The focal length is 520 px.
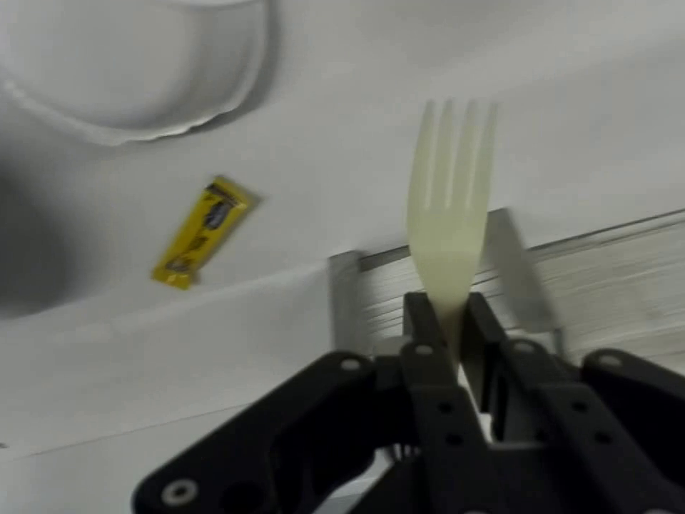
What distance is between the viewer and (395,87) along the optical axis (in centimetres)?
30.7

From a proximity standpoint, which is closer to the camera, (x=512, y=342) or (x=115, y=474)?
(x=512, y=342)

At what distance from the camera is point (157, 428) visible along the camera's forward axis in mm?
590

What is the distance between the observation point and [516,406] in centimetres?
11.3

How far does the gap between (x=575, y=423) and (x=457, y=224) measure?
0.290 ft

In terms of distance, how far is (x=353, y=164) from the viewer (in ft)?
1.13

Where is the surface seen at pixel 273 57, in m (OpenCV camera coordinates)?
(-0.038, -0.111, 0.292)

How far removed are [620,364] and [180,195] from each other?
30.1 centimetres

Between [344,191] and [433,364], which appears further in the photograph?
[344,191]

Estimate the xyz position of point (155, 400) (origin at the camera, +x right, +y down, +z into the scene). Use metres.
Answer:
(-0.193, 0.148, 0.543)

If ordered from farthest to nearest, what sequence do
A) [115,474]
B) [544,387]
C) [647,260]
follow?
[115,474]
[647,260]
[544,387]

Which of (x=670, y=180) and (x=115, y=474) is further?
(x=115, y=474)

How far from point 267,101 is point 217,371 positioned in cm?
29.4

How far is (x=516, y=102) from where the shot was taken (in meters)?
0.32

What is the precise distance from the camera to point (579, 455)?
84 millimetres

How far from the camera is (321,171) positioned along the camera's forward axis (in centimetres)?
34.8

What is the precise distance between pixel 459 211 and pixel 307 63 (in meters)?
0.17

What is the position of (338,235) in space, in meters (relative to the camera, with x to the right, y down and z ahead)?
(-0.003, -0.016, 0.388)

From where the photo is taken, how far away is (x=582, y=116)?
0.33m

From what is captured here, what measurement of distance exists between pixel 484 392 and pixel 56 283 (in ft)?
1.24

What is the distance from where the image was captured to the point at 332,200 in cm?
36.5

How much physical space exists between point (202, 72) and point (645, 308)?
15.84 inches

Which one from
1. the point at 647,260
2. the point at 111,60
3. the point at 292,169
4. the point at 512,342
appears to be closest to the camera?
the point at 512,342
